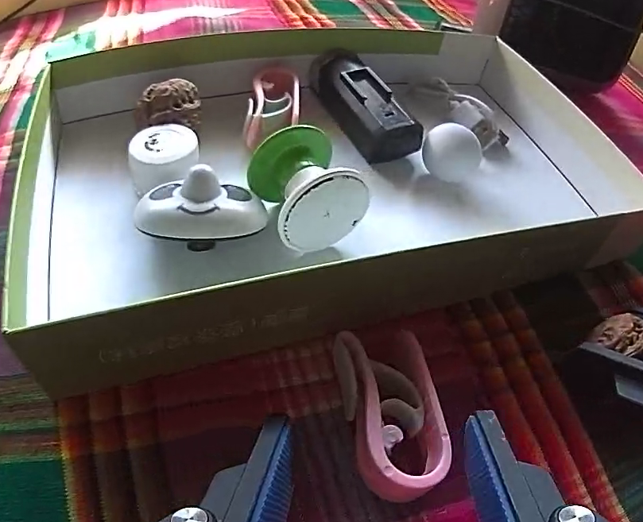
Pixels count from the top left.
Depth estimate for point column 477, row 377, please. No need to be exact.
15 cm
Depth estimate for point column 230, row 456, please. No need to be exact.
12 cm
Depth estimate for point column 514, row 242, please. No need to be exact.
15 cm
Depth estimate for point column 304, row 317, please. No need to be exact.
14 cm
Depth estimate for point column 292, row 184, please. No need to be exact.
16 cm
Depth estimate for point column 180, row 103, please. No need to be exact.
19 cm
